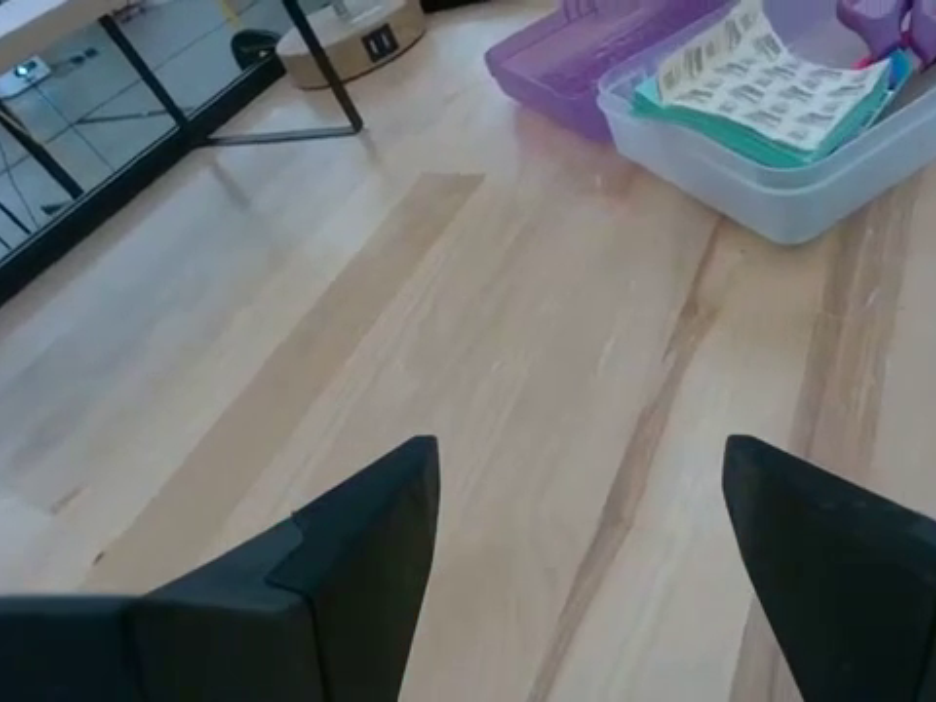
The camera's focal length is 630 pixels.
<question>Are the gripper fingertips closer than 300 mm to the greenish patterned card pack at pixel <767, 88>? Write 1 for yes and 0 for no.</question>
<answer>1</answer>
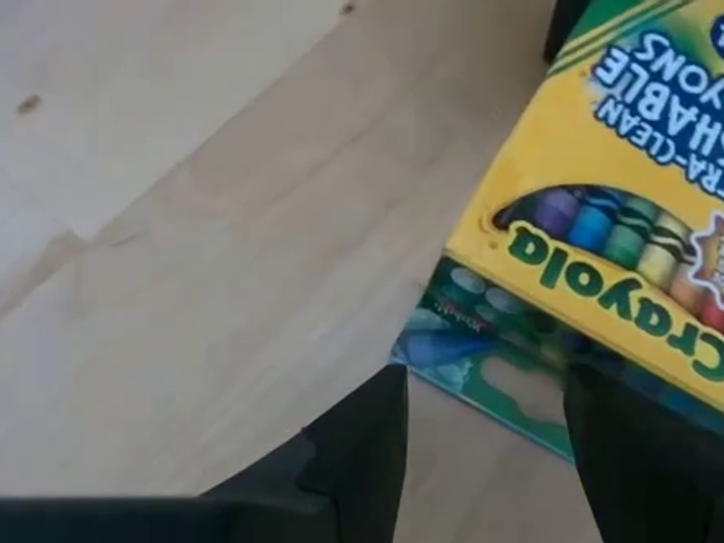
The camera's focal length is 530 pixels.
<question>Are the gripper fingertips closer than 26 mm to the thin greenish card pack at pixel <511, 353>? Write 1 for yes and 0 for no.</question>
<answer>1</answer>
